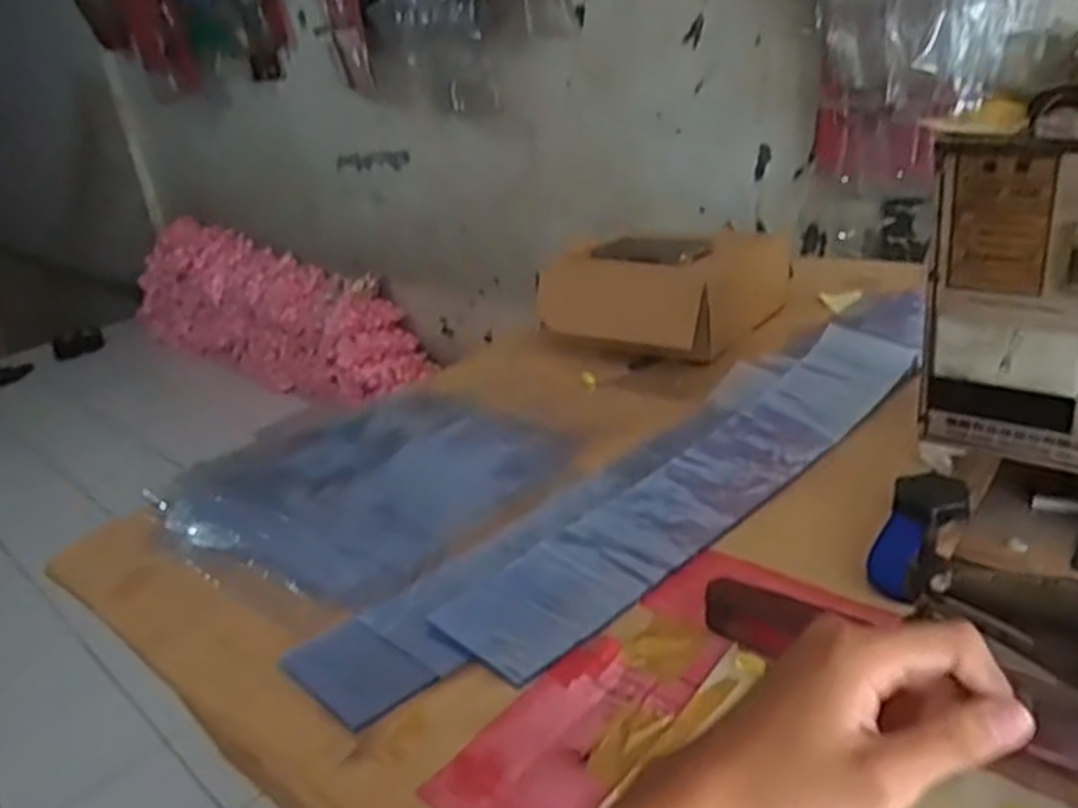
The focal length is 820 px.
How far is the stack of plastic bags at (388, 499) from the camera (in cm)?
84.7
